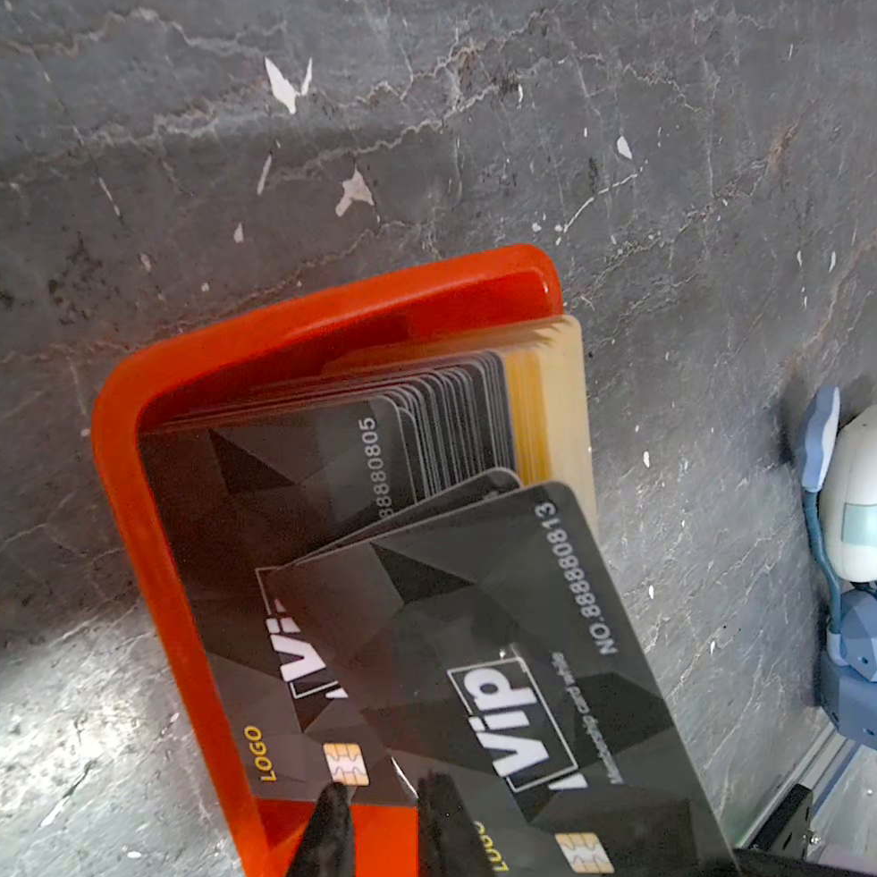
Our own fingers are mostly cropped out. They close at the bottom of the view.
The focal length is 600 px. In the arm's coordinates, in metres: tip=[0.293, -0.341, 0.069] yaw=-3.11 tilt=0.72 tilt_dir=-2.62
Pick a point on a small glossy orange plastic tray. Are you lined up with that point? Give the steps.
Small glossy orange plastic tray: at (495, 288)
Going straight down, the gripper lands at: (261, 710)
Offset right in the image ~ 0.039 m
Offset up in the image ~ 0.081 m
Image right, in the arm's axes = (cos(yaw), sin(yaw)) = (cos(-3.11), sin(-3.11)) = (-1.000, -0.032)
Image up, in the arm's axes = (-sin(yaw), cos(yaw)) = (0.032, -1.000)
Move = offset right * image right + offset up * image up = 0.039 * (-1.000, -0.032) + 0.081 * (0.032, -1.000) = (-0.036, -0.082) m
Target = tip + move = (0.293, -0.341) + (-0.036, -0.082) = (0.257, -0.423) m
Distance to move = sqrt((-0.036)**2 + (-0.082)**2) = 0.090 m
Lined up (within 0.02 m)? 0.090 >= 0.02, so no
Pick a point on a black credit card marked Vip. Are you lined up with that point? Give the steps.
Black credit card marked Vip: at (495, 687)
Going straight down, the gripper lands at: (261, 710)
Offset right in the image ~ 0.024 m
Offset up in the image ~ 0.013 m
Image right, in the arm's axes = (cos(yaw), sin(yaw)) = (cos(-3.11), sin(-3.11)) = (-1.000, -0.032)
Image up, in the arm's axes = (-sin(yaw), cos(yaw)) = (0.032, -1.000)
Move = offset right * image right + offset up * image up = 0.024 * (-1.000, -0.032) + 0.013 * (0.032, -1.000) = (-0.024, -0.014) m
Target = tip + move = (0.293, -0.341) + (-0.024, -0.014) = (0.269, -0.355) m
Distance to move = sqrt((-0.024)**2 + (-0.014)**2) = 0.028 m
Lined up (within 0.02 m)? 0.028 >= 0.02, so no
